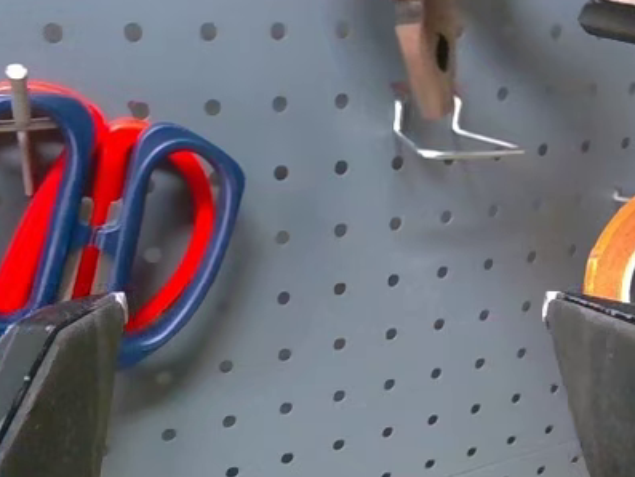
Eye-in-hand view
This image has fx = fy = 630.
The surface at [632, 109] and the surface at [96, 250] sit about 23.8 cm from each other.
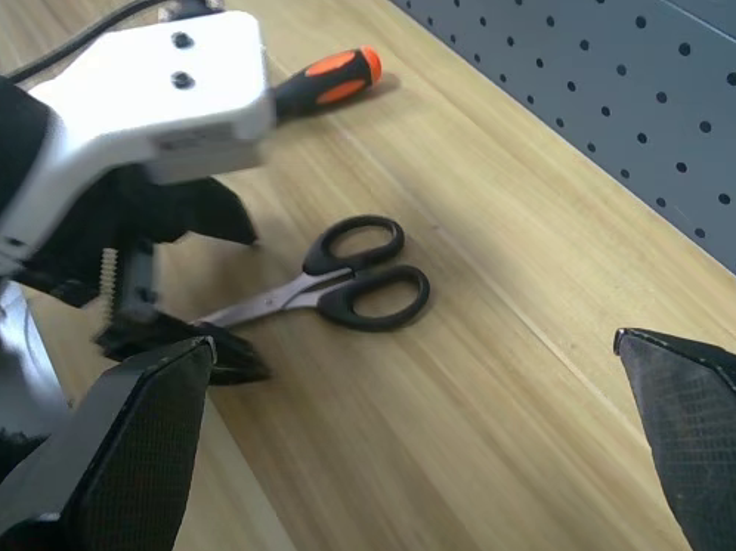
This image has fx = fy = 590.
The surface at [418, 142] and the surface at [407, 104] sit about 3.4 cm from each other.
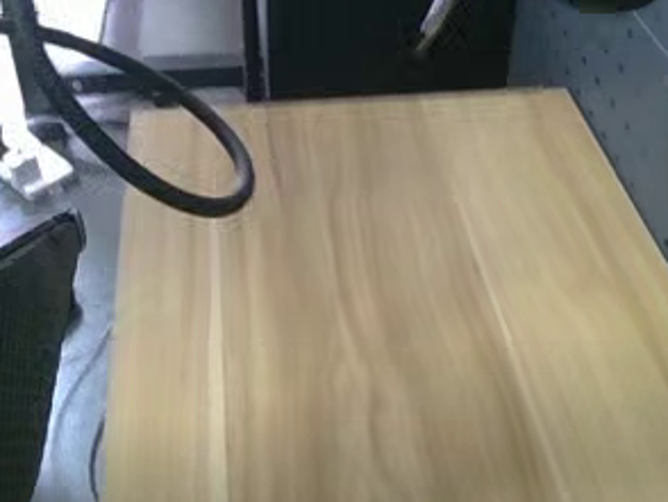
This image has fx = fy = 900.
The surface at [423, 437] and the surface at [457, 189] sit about 17.3 cm from each other.
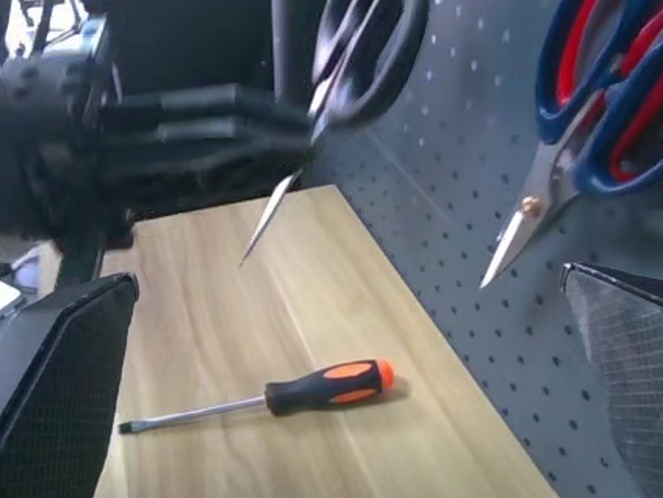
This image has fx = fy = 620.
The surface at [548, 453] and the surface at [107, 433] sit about 33.6 cm from each other.
